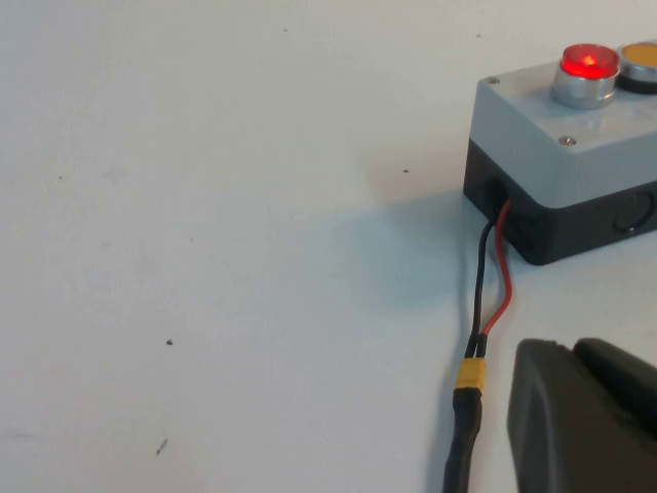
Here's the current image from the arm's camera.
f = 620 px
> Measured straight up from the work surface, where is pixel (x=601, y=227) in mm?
Its height is 16 millimeters.
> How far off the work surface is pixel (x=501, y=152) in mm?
It's 44 millimeters up.
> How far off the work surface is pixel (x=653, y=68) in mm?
Its height is 81 millimeters.
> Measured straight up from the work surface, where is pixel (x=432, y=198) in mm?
It's 0 millimeters up.
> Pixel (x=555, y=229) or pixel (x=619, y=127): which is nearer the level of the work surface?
It's pixel (x=555, y=229).
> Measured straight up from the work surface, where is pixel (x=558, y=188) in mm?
Its height is 47 millimeters.
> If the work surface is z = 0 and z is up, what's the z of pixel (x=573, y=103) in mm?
Its height is 70 millimeters.
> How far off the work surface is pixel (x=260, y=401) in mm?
Its height is 0 millimeters.
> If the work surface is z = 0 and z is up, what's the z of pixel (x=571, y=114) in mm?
It's 68 millimeters up.
